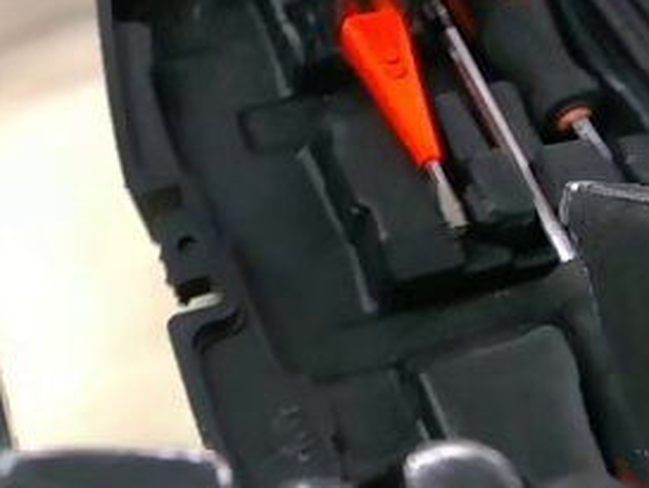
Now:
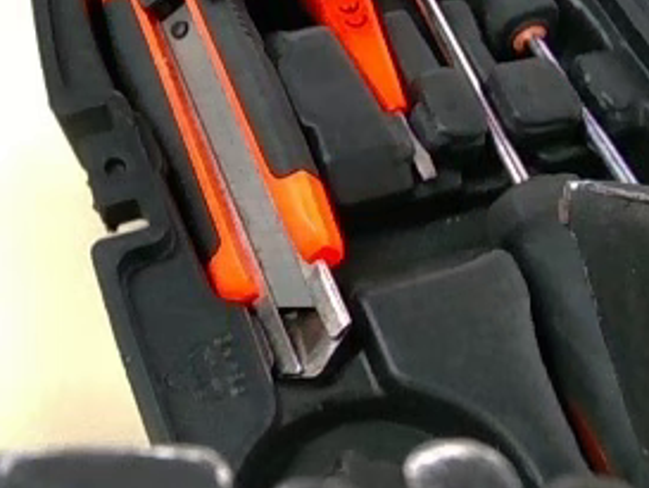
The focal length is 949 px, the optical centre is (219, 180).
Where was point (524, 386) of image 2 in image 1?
[565, 456]
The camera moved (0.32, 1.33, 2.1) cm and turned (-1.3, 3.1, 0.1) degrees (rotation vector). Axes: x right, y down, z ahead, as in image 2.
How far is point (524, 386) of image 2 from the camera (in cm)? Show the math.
Match in image 1: (565, 456)
Lens distortion: small
With the camera's turn undone = (565, 456) rotated by (1.3, -3.1, -0.1) degrees = (506, 428)
Shift in y = 428 - 386 = 42 px
Pixels from centre = 428 - 180 = 248 px
Depth = (focal length * move down - pixels from centre * move ahead) / shift = (949 * 1.33 - 248 * 2.1) / 42 = (1262.17 - 520.8) / 42 = 741.37 / 42 = 17.7 cm
